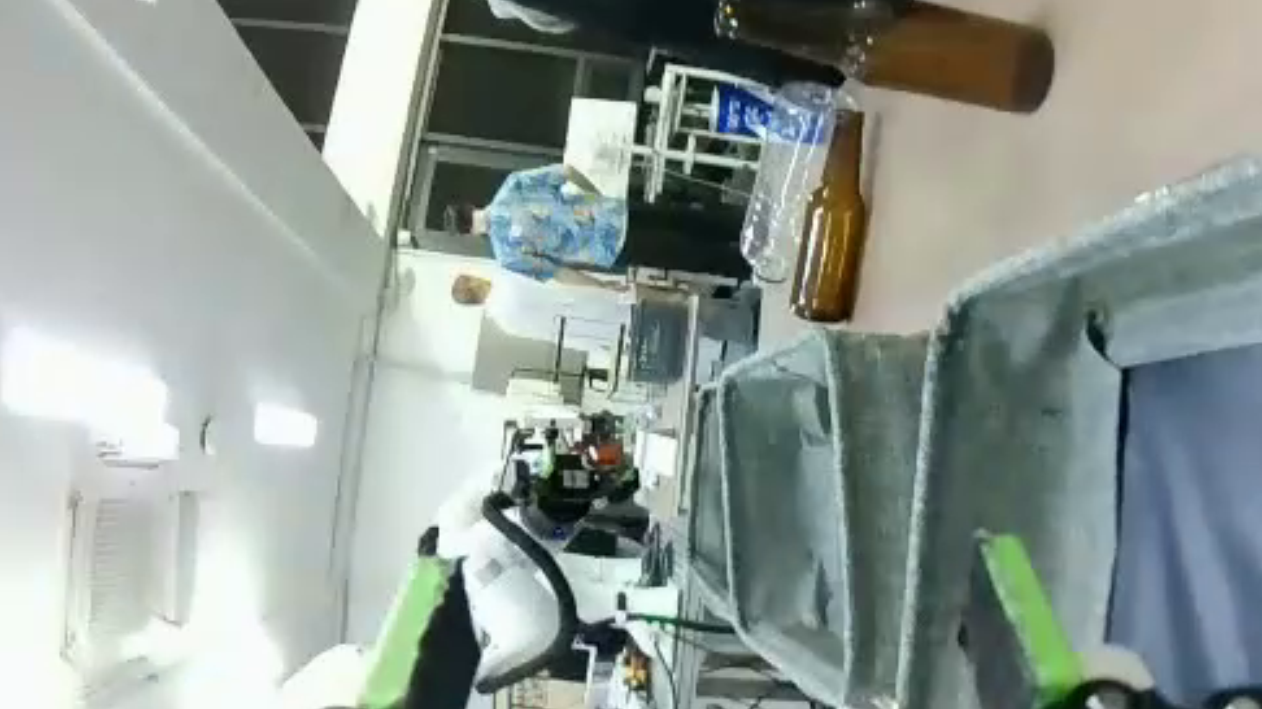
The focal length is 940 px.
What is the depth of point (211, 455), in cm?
345.3
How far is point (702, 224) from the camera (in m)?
4.694
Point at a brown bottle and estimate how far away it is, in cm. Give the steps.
Location: (933, 50)
Endpoints: (877, 84), (891, 10)
Size in the image = √((891 − 877)² + (84 − 10)²) = 75 px
True size ≈ 4.2 cm
Depth = focal length × true size / size in the image = 940 × 4.2 / 75 = 52.6 cm
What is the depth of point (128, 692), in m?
2.660
